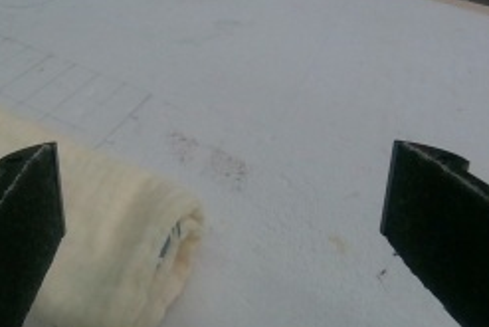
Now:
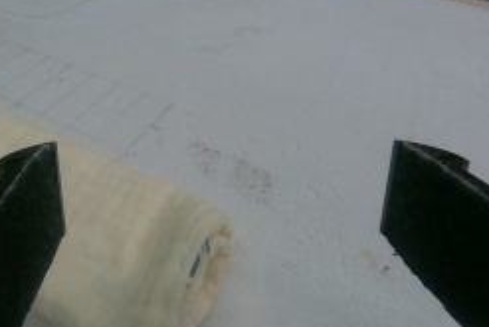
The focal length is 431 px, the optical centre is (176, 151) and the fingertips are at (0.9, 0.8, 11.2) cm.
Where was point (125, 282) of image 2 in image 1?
[99, 264]
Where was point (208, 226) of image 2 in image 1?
[180, 210]
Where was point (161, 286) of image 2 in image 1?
[132, 266]
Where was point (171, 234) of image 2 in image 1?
[143, 218]
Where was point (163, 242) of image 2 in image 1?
[136, 226]
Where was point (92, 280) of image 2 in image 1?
[66, 262]
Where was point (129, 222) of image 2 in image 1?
[104, 207]
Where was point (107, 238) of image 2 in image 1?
[82, 222]
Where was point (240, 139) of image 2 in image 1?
[217, 129]
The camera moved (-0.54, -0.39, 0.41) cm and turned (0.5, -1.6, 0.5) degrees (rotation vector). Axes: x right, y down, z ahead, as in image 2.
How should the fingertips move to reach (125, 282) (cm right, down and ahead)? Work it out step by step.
Match in image 1: (99, 264)
Lens distortion: small
With the camera's turn undone = (99, 264) rotated by (-0.5, 1.6, -0.5) degrees = (112, 268)
Shift in y = 268 − 282 = -14 px
Pixels from centre = 268 − 151 = 117 px
Depth = (focal length × move down − pixels from centre × move ahead) / shift = (431 × (-0.39) − 117 × 0.41) / (-14) = (-168.09 − 47.97) / (-14) = -216.06 / (-14) = 15.4 cm
Right of the camera = (x − centre x) × depth / focal length = (125 − 176) × 15.4 / 431 = -1.8 cm
Down from the camera = (y − centre y) × depth / focal length = (282 − 151) × 15.4 / 431 = 4.7 cm
From the fingertips = (right, down, depth) − fingertips = (-1.8, 4.7, 15.4) − (0.9, 0.8, 11.2) = (-2.7, 3.9, 4.2) cm
Between the fingers? no
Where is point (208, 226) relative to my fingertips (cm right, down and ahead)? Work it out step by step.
Match in image 1: (180, 210)
Lens distortion: small
With the camera's turn undone = (180, 210) rotated by (-0.5, 1.6, -0.5) degrees = (193, 214)
Shift in x = 193 − 208 = -15 px
Pixels from centre = 193 − 176 = 17 px
Depth = (focal length × move right − pixels from centre × move ahead) / shift = (431 × (-0.54) − 17 × 0.41) / (-15) = (-232.74 − 6.97) / (-15) = -239.71 / (-15) = 16.0 cm
Right of the camera = (x − centre x) × depth / focal length = (208 − 176) × 16.0 / 431 = 1.2 cm
Down from the camera = (y − centre y) × depth / focal length = (226 − 151) × 16.0 / 431 = 2.8 cm
From the fingertips = (right, down, depth) − fingertips = (1.2, 2.8, 16.0) − (0.9, 0.8, 11.2) = (0.3, 2.0, 4.8) cm
Between the fingers? no
